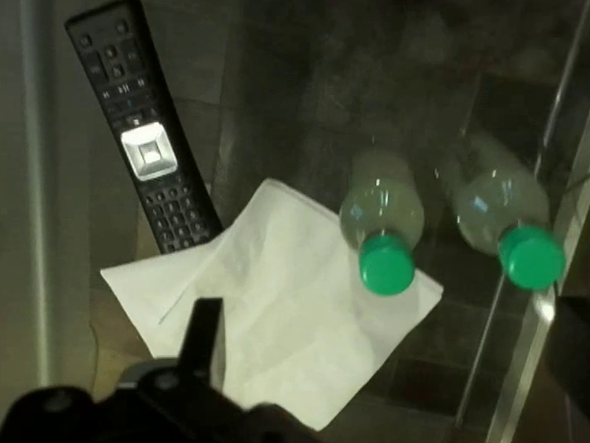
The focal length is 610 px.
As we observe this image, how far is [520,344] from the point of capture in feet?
1.61

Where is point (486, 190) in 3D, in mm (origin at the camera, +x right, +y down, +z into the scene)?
(107, -17, 344)

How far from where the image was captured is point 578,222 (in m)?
0.45

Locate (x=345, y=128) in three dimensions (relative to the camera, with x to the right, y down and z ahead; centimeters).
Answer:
(3.6, -6.7, 44.7)

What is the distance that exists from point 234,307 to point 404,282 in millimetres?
216

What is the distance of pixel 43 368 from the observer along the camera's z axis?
0.55m

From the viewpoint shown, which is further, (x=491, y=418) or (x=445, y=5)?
(x=491, y=418)

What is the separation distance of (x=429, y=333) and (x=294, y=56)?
24.0 centimetres

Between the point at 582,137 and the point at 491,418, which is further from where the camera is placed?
the point at 491,418

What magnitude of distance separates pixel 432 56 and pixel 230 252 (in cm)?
19.9

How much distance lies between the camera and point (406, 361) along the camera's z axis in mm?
504

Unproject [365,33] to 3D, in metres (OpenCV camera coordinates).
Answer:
(0.048, -0.129, 0.427)

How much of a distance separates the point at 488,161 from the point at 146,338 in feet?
1.02

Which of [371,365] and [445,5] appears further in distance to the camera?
[371,365]

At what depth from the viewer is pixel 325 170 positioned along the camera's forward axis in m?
0.46

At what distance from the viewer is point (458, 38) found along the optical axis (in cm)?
42.4

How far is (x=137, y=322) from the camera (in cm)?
50.7

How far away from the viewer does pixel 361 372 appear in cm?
49.2

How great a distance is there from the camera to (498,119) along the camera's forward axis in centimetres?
43.6

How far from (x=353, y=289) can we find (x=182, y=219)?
14.0cm

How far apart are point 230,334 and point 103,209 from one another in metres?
0.15
